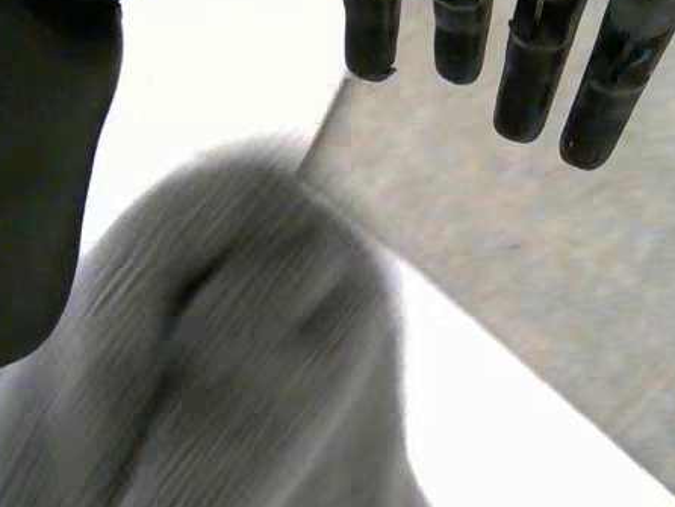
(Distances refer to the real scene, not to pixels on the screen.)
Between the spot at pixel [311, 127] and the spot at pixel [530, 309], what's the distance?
0.433 m
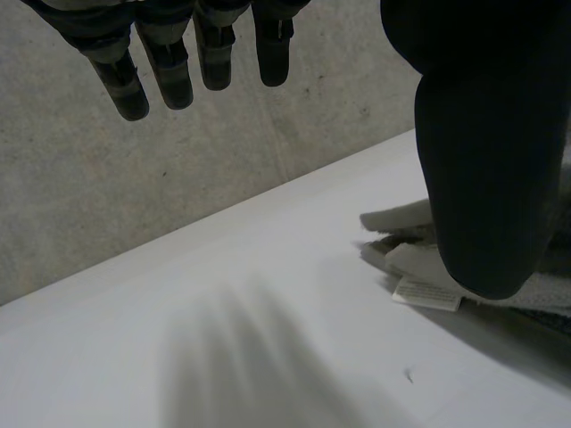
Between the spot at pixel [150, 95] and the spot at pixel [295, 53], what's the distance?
0.277 m
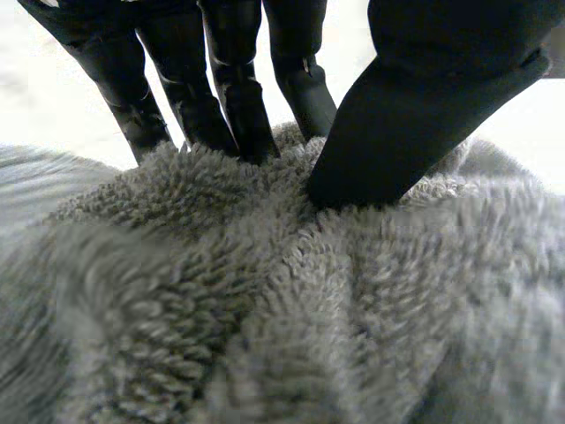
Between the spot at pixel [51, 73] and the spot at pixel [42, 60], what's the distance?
0.019 m
